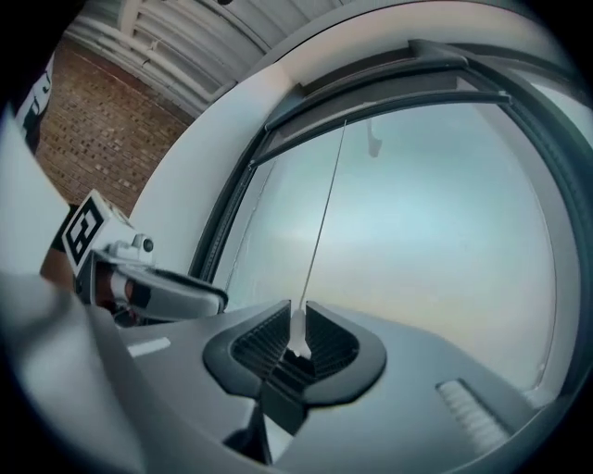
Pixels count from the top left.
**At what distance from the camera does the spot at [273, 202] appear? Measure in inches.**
17.1

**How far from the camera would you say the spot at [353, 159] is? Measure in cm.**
30.4

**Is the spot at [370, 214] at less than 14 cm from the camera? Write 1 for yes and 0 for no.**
0

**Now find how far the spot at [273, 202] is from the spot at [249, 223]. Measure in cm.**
12.4

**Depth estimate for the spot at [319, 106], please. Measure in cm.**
41.0

